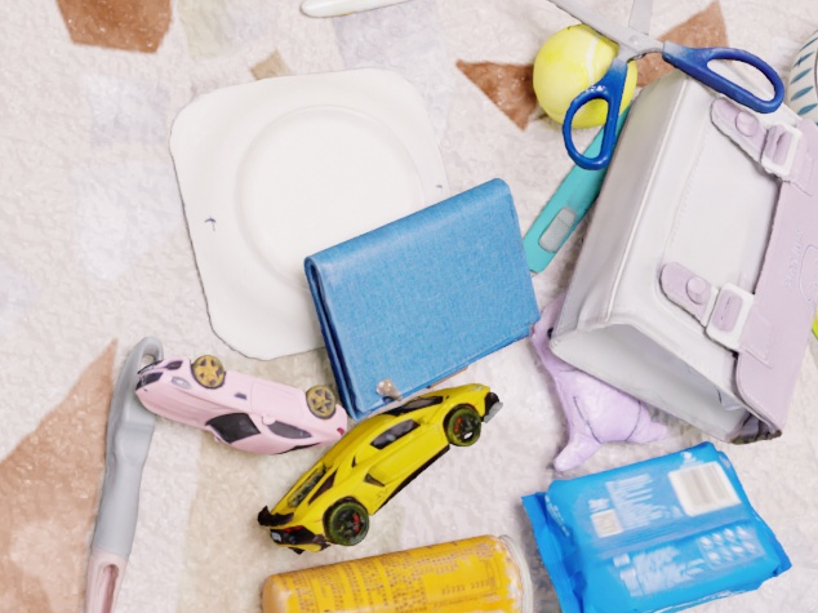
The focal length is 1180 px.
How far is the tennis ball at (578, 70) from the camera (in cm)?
74.5
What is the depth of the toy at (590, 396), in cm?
73.6
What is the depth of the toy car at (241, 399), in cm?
64.1
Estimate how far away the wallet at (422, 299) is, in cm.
68.1
